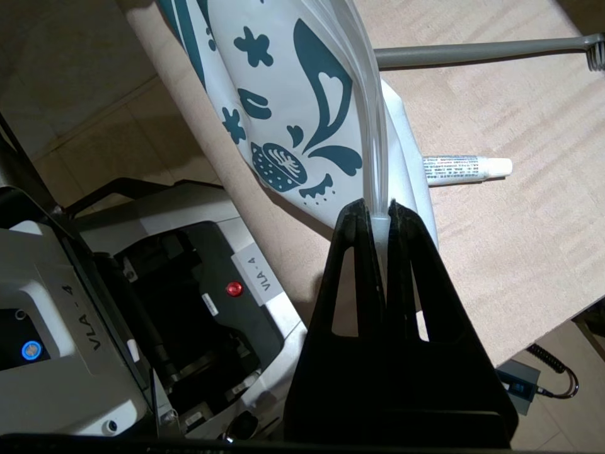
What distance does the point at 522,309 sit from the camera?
0.192m

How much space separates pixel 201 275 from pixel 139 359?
39.4 centimetres

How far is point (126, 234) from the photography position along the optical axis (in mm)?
796

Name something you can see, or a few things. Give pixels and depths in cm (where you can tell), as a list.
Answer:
- small toothpaste tube (466,168): 19.6 cm
- bag (292,120)

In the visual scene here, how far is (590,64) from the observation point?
205mm

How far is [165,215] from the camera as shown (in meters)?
0.791

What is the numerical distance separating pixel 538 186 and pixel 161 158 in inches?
41.15

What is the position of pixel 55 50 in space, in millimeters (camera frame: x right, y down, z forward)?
(-687, -495, 1206)

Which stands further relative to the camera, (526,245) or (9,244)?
(9,244)

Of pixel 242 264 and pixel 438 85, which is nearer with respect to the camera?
pixel 438 85

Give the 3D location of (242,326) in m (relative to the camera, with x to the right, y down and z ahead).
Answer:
(-0.108, 0.181, 0.760)

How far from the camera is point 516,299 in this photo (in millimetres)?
194

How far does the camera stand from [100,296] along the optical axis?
1.326 feet

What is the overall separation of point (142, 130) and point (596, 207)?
112.3cm

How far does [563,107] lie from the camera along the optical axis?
20.5cm

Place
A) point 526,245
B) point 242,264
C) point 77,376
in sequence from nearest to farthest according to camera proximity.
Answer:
point 526,245 < point 77,376 < point 242,264

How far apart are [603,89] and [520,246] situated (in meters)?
0.100

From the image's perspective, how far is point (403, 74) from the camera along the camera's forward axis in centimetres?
21.7
